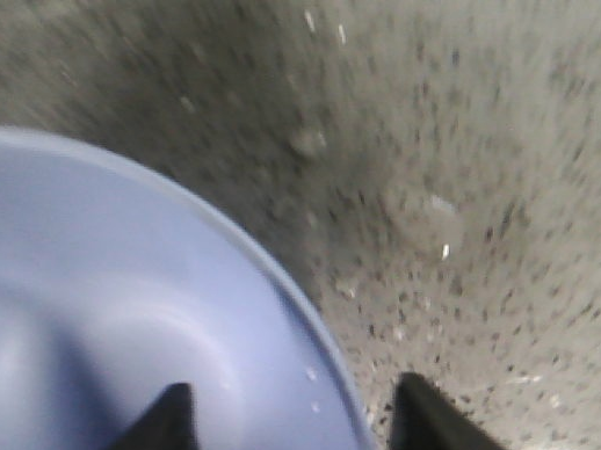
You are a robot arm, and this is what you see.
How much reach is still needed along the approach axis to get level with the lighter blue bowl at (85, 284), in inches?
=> 2.3 inches ahead.
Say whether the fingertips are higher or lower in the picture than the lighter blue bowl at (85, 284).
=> The fingertips are lower in the picture.
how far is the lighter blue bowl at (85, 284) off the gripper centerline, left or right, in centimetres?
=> About 6.3 centimetres to the left.
